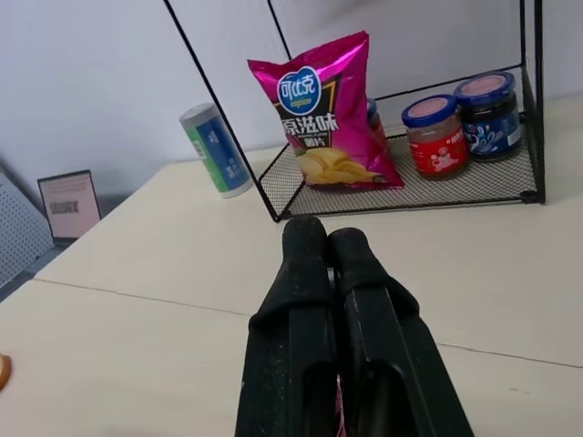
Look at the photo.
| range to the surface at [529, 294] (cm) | 26.0 |
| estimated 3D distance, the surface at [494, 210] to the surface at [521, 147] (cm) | 11.2 |
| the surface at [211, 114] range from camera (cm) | 53.2 |
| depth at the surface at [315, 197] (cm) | 48.9 |
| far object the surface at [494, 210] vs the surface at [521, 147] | surface at [521, 147] |
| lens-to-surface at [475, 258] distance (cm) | 30.6 |
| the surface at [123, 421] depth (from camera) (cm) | 30.8 |
